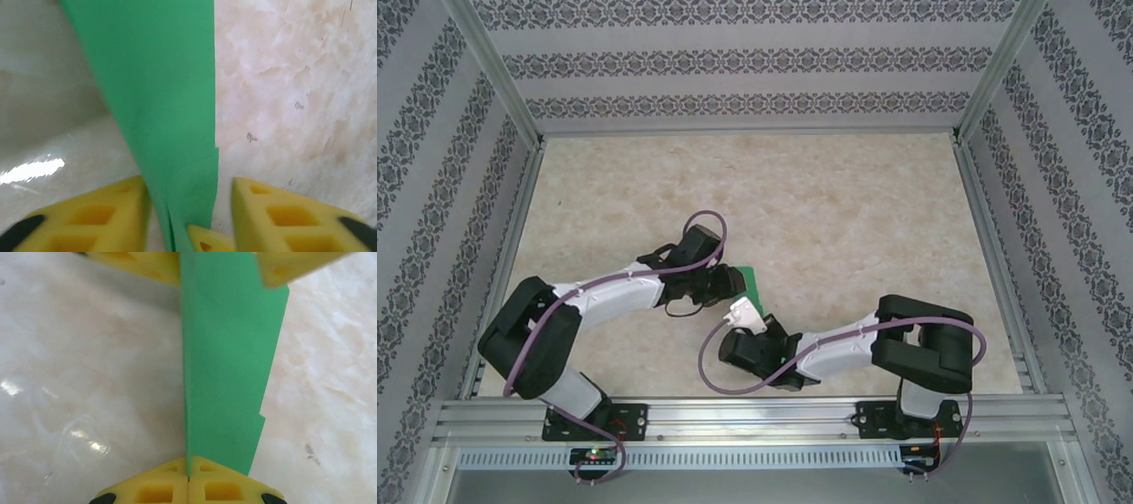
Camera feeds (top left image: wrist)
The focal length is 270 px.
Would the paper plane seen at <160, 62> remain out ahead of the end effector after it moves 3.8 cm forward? Yes
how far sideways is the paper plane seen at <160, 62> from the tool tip Left: 1.5 cm
